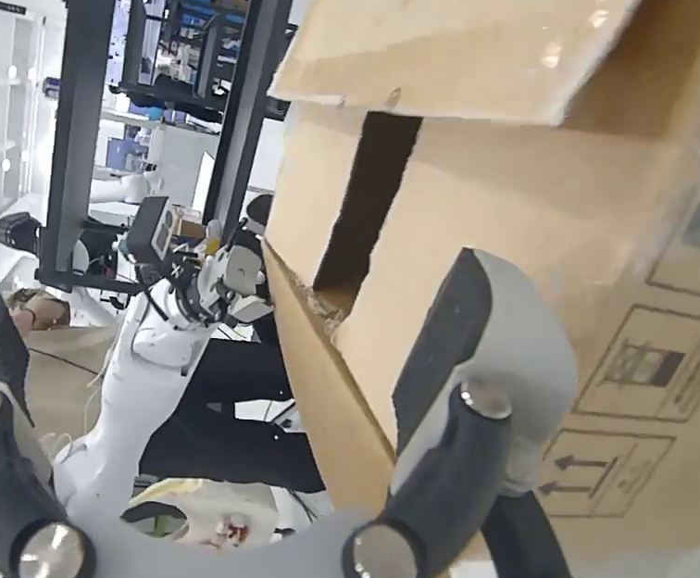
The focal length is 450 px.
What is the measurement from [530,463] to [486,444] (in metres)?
0.016

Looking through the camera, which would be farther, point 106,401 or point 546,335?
point 106,401

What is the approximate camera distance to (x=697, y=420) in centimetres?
16.4

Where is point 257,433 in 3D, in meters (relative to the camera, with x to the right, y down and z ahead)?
(-0.225, 0.353, 1.100)

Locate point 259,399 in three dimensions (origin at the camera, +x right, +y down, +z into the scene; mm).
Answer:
(-243, 303, 1208)

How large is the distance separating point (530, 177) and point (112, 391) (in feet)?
1.875

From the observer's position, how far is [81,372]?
0.860 metres

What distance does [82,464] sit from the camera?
0.573 meters

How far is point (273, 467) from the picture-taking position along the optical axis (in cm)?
108.9

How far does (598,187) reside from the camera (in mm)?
130

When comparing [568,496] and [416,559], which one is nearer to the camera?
[416,559]

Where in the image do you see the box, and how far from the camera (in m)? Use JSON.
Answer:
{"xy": [541, 191], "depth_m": 0.146}

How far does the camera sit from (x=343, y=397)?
8.98 inches

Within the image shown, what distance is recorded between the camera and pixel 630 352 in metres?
0.137

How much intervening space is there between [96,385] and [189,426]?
253mm

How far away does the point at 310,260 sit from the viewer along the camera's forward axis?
0.987 feet

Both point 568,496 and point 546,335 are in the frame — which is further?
point 568,496

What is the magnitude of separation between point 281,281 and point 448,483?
0.873ft
